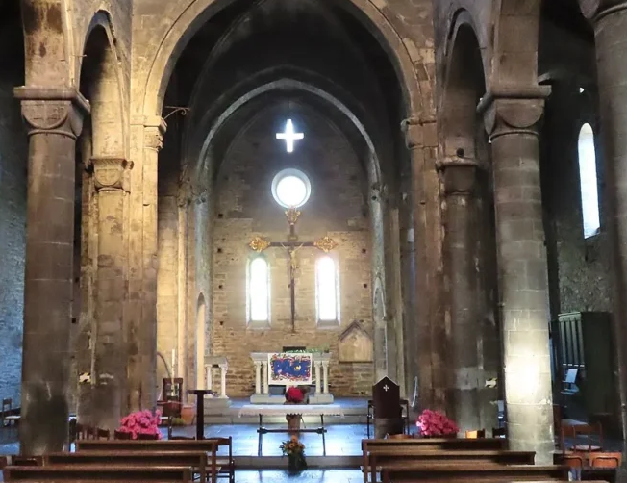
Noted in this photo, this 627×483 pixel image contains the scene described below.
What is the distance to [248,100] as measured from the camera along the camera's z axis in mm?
26043

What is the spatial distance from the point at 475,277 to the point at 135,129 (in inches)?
262

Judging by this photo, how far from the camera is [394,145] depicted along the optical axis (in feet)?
73.4

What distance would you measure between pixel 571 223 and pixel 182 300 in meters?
10.4

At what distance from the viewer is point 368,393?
89.9 feet

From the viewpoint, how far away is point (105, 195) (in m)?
14.9

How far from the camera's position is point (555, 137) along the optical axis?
19.8 meters

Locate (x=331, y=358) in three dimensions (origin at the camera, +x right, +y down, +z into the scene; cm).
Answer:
(58, 379, 2771)

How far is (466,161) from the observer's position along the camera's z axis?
14.8 meters

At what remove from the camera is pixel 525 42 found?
11585 millimetres

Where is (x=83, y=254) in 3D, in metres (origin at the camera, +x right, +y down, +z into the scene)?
(-5.12, 0.28, 18.73)

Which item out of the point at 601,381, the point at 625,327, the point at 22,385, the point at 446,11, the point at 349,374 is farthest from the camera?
the point at 349,374

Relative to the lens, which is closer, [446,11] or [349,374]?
[446,11]

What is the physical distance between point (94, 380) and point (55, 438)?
3512mm

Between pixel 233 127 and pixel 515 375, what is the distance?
19029 millimetres

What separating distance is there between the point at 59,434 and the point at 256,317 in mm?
17646

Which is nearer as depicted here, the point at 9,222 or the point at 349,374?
the point at 9,222

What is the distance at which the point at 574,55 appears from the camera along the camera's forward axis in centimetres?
1641

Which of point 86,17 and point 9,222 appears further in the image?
point 9,222

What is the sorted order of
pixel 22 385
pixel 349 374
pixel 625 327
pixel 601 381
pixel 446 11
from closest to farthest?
1. pixel 625 327
2. pixel 22 385
3. pixel 446 11
4. pixel 601 381
5. pixel 349 374

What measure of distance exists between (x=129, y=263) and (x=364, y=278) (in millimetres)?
14331

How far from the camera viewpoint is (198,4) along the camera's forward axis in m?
15.7

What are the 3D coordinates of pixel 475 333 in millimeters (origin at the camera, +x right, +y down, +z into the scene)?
(2759, 1558, 14489)
